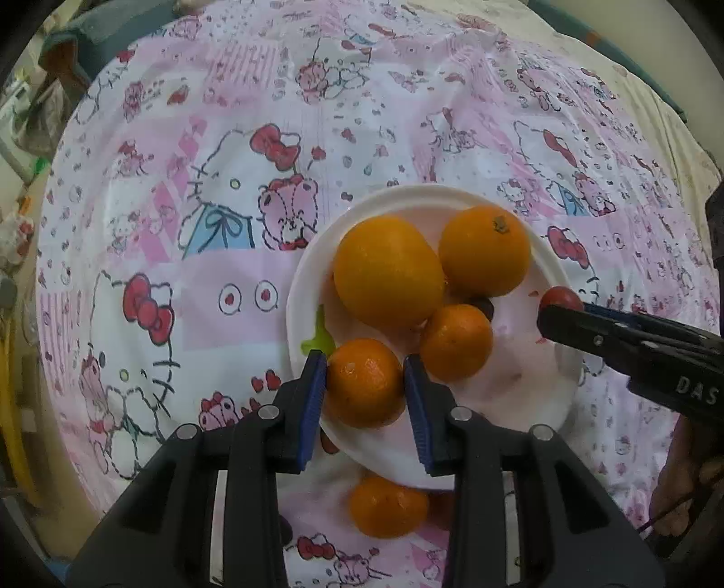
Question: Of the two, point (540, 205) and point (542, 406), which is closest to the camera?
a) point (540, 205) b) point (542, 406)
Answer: b)

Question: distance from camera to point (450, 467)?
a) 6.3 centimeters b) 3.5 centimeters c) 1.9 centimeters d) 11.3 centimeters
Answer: a)

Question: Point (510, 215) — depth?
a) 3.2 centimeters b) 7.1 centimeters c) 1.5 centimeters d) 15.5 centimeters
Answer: d)

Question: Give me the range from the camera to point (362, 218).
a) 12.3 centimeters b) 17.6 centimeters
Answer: b)

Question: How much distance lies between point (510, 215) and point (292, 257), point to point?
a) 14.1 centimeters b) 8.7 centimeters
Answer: a)

